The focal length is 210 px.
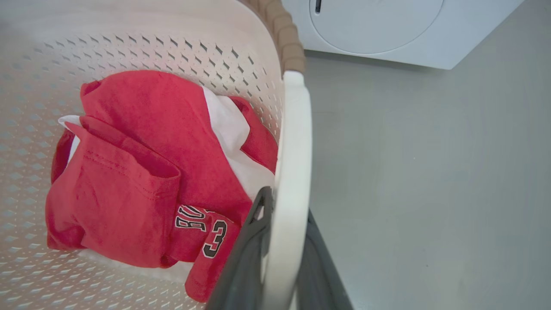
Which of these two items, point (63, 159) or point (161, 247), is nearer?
point (161, 247)

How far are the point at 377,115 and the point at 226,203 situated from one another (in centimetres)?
20.1

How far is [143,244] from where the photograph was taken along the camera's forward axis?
0.481 feet

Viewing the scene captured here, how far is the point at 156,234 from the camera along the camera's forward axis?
14.5 cm

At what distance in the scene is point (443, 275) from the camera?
0.210m

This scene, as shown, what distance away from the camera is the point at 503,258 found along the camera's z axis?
0.664 ft

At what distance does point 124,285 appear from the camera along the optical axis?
0.176 m

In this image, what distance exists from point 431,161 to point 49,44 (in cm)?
38.1

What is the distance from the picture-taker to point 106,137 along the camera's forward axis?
0.537ft

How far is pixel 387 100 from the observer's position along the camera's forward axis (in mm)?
246

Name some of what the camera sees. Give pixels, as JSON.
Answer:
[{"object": "white washing machine", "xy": [379, 30]}]

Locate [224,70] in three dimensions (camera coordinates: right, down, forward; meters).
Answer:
(-0.040, -0.080, 0.166)

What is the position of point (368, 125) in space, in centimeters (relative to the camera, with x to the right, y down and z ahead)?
(10.7, -5.5, 24.4)

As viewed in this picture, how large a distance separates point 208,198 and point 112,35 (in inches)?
6.13

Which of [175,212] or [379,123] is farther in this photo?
[379,123]

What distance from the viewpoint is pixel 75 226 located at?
0.571 ft

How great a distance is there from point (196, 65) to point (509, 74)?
340 millimetres
